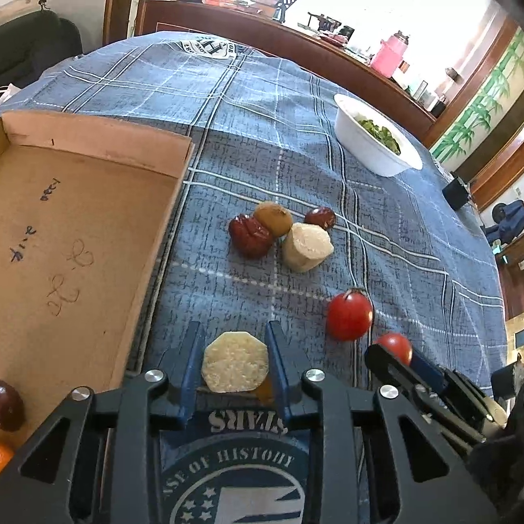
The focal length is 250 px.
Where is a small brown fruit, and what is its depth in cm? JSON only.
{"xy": [273, 215], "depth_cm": 16.3}
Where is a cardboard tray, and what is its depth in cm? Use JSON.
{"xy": [45, 222], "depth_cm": 13.2}
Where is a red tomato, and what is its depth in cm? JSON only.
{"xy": [350, 312], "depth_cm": 14.1}
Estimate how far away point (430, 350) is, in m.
0.171
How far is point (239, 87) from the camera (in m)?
0.288
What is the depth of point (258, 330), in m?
0.145
